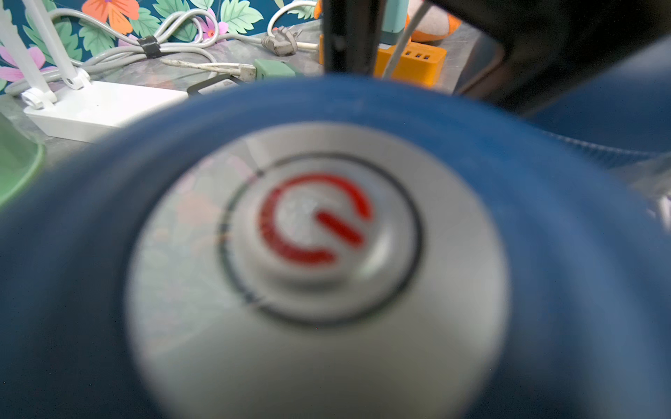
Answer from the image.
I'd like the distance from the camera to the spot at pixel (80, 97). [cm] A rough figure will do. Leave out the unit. 23
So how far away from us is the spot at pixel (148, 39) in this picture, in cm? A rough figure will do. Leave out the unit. 34
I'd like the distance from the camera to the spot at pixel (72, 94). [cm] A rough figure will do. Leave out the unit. 23
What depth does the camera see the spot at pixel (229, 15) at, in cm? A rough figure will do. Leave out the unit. 39
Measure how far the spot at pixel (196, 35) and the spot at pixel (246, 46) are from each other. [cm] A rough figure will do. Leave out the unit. 8
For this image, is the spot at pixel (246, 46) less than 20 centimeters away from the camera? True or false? False
